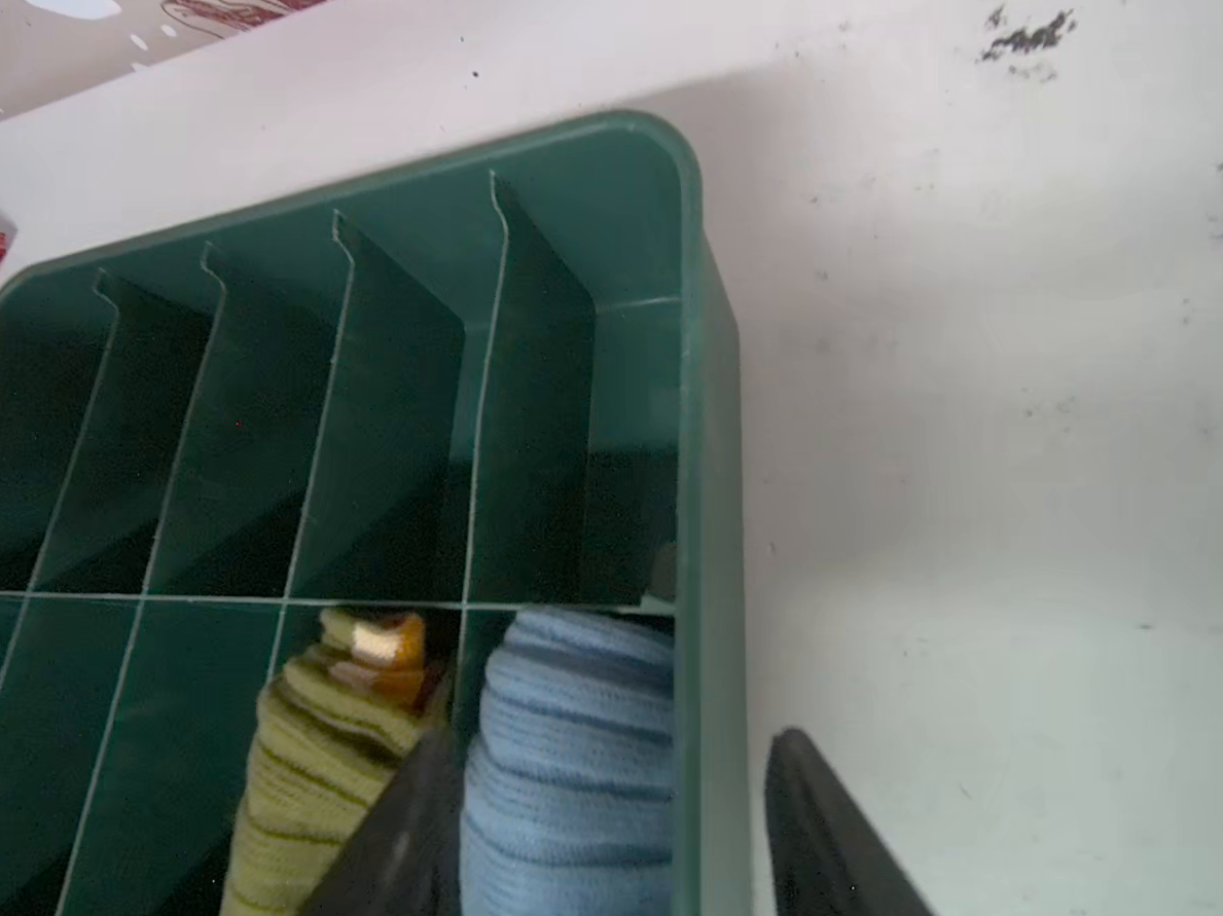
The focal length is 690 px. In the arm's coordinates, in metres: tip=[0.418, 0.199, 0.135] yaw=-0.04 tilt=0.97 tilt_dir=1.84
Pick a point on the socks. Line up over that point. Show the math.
Socks: pixel (314, 776)
Going straight down, the gripper lands at: (685, 751)
Gap right in the picture ≈ -0.083 m
Gap up in the picture ≈ -0.005 m
Picture right, in the arm's axes = (cos(yaw), sin(yaw)) = (cos(-0.04), sin(-0.04)) = (0.999, -0.040)
Picture up, in the arm's axes = (-sin(yaw), cos(yaw)) = (0.040, 0.999)
Move = gap right · picture right + gap up · picture up = -0.083 · (0.999, -0.040) + (-0.005) · (0.040, 0.999) = (-0.083, -0.002) m
New position = tip + move = (0.418, 0.199) + (-0.083, -0.002) = (0.335, 0.197) m
Distance to move = √((-0.083)² + (-0.002)²) = 0.083 m
Lined up before moving (within 0.02 m)? 0.083 ≥ 0.02, so no
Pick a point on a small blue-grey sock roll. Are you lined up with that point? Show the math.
Small blue-grey sock roll: pixel (566, 776)
Going straight down, the gripper lands at: (685, 751)
Gap right in the picture ≈ -0.028 m
Gap up in the picture ≈ -0.004 m
Picture right, in the arm's axes = (cos(yaw), sin(yaw)) = (cos(-0.04), sin(-0.04)) = (0.999, -0.040)
Picture up, in the arm's axes = (-sin(yaw), cos(yaw)) = (0.040, 0.999)
Move = gap right · picture right + gap up · picture up = -0.028 · (0.999, -0.040) + (-0.004) · (0.040, 0.999) = (-0.028, -0.003) m
New position = tip + move = (0.418, 0.199) + (-0.028, -0.003) = (0.390, 0.196) m
Distance to move = √((-0.028)² + (-0.003)²) = 0.028 m
Lined up (within 0.02 m)? 0.028 ≥ 0.02, so no
